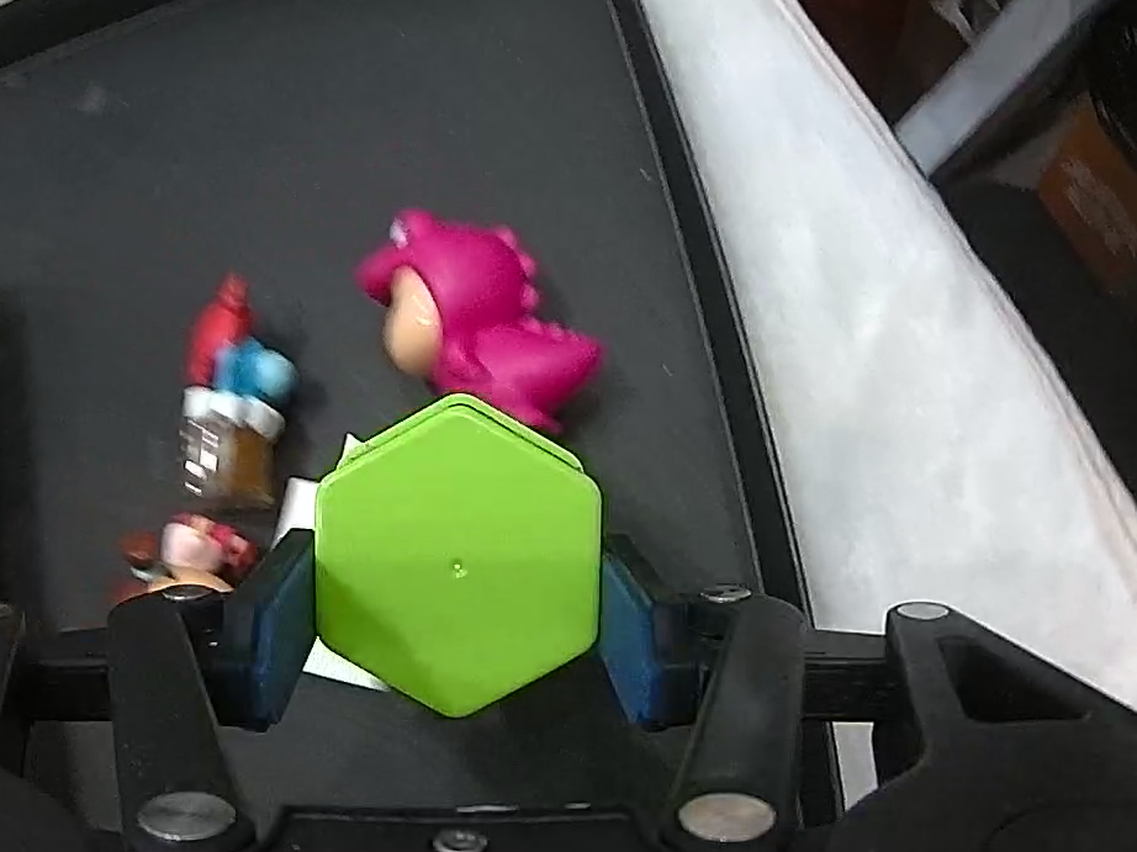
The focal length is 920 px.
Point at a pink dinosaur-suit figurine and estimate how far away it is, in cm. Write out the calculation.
Pixel: (464, 327)
Edge pixels: (380, 249), (582, 384)
Apparent span = sqrt((582 - 380)**2 + (384 - 249)**2) = 243 px
Real span ~ 5.6 cm
Depth = focal length * real span / apparent span = 920 * 5.6 / 243 = 21.2 cm
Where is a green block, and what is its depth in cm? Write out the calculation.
Pixel: (456, 528)
Edge pixels: (316, 556), (599, 556)
Apparent span = 599 - 316 = 283 px
Real span ~ 4.0 cm
Depth = focal length * real span / apparent span = 920 * 4.0 / 283 = 13.0 cm
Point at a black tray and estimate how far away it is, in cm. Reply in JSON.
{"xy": [237, 94], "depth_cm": 27.8}
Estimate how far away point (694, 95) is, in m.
0.244
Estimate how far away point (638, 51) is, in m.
0.243
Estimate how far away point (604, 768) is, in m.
0.188
